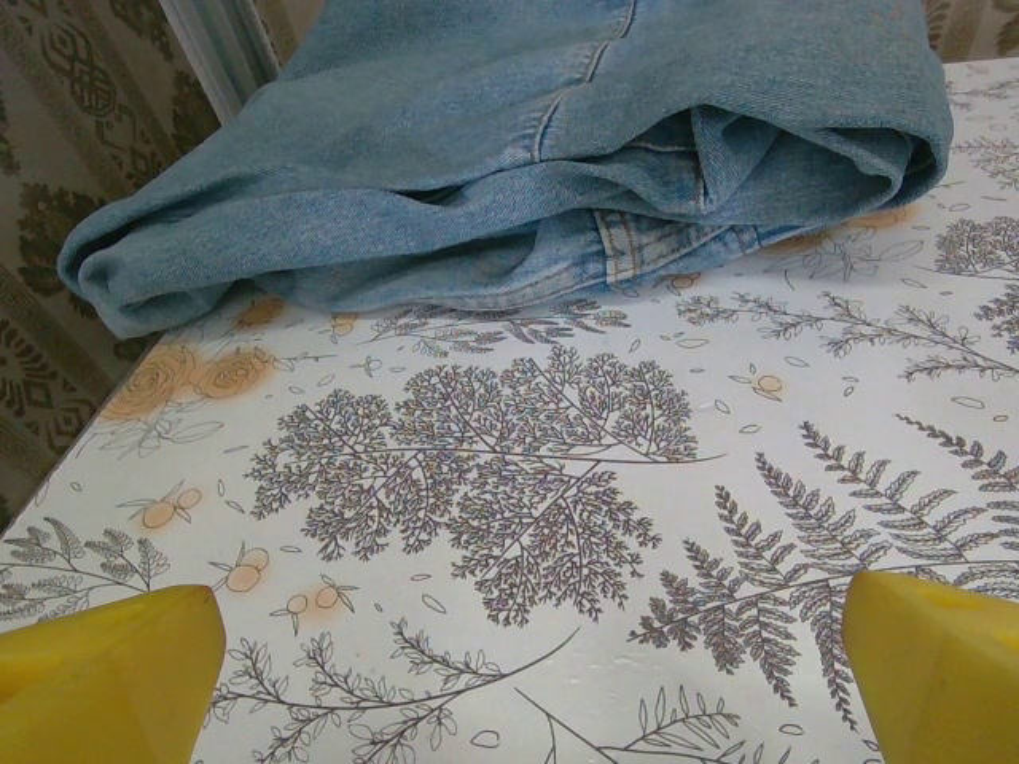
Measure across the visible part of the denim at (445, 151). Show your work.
Real size ≈ 32.9 cm
Endpoints: (165, 172), (950, 116)
Size in pixels = √((950 - 165)² + (172 - 116)²) = 787 px
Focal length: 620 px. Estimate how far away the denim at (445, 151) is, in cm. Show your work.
Depth = focal length × real size / size in pixels = 620 × 32.9 / 787 = 25.9 cm
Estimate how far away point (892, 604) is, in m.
0.081
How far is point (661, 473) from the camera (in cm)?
19.4
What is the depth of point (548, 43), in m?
0.320
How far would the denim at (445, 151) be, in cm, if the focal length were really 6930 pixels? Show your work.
Depth = focal length × real size / size in pixels = 6930 × 32.9 / 787 = 289.7 cm
